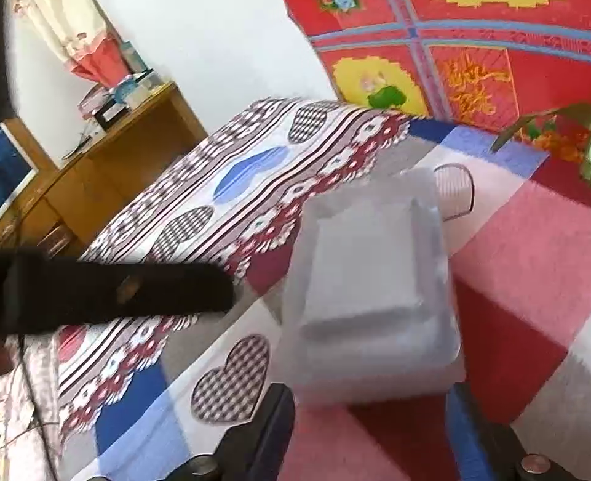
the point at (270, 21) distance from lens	38 centimeters
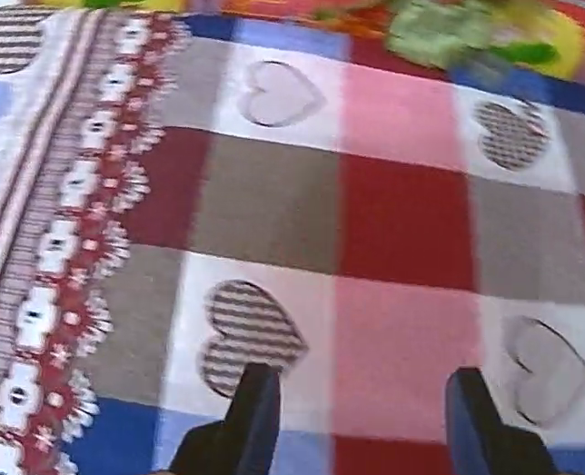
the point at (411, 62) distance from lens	36 centimeters
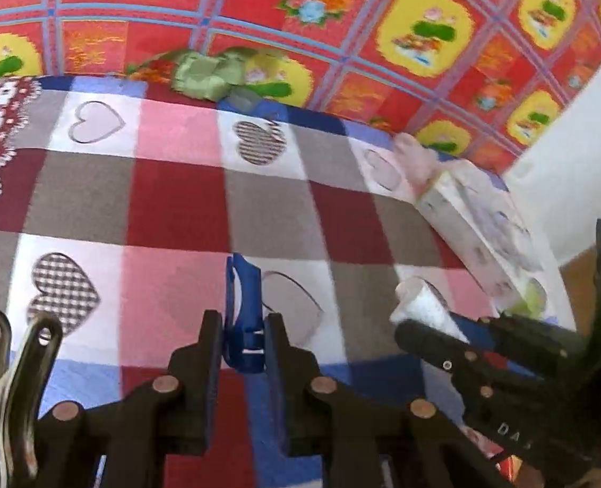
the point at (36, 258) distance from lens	16 centimeters
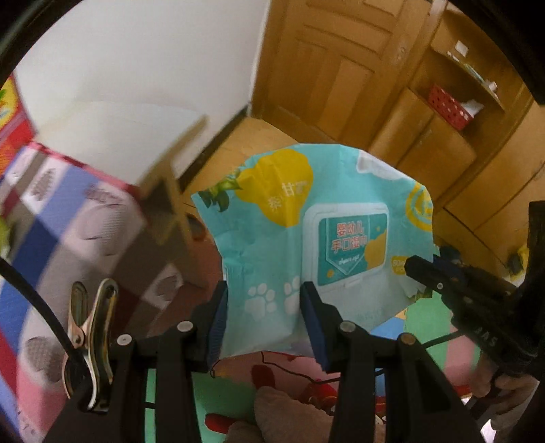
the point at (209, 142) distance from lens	114 centimeters
